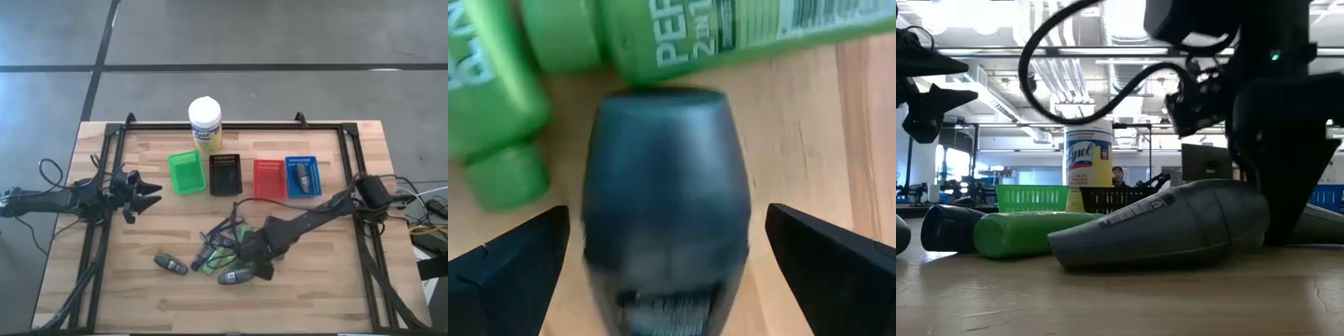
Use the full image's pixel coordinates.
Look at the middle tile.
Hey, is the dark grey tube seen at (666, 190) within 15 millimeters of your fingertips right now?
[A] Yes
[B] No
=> B
